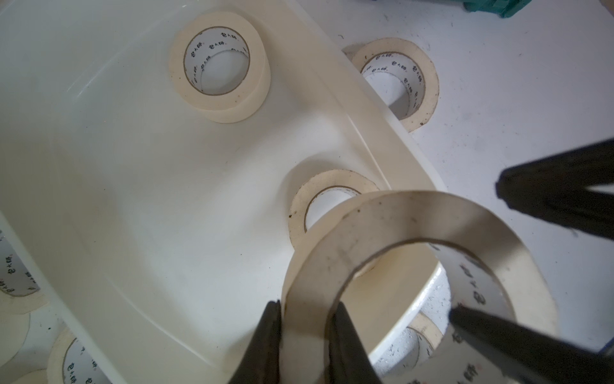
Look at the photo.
Give me the range from the camera to pixel column 254, row 302. Answer in inches. -> approx. 10.5 inches
From where this photo was taken, how far away is pixel column 349, row 18 in inches? -> approx. 11.5 inches
How far is pixel column 198, row 262 from where the picture was taken in inches? -> approx. 10.7 inches
Depth reading at pixel column 396, row 335 in inches? -> approx. 7.1 inches
Of the two, pixel column 353, row 318 and pixel column 214, row 305, which is closest to the camera? -> pixel column 353, row 318
If you stretched a string from pixel column 198, row 262 straight to pixel column 353, row 318, how long would it be in inches? -> approx. 7.7 inches
